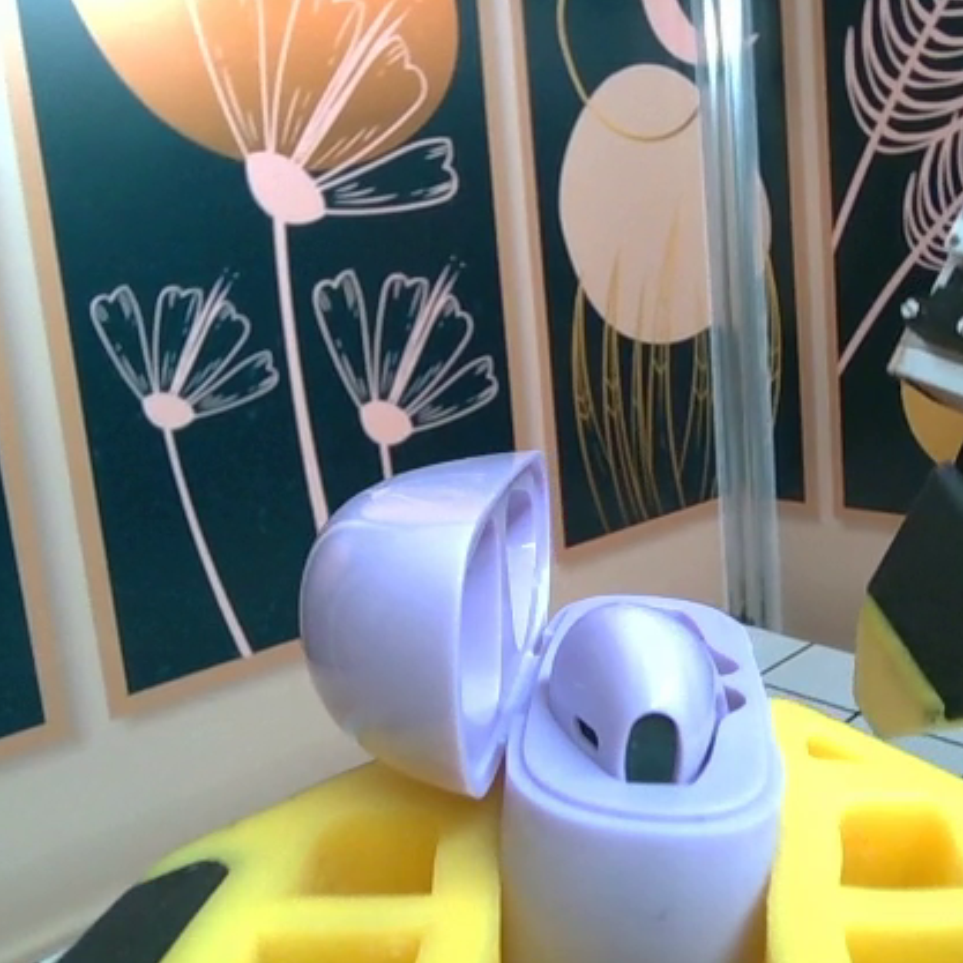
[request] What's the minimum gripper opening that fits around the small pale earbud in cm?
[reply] 1.3
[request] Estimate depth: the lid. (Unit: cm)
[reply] 6.6
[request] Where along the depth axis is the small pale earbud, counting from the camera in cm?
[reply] 6.5
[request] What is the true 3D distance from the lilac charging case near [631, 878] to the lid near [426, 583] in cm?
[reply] 2.4
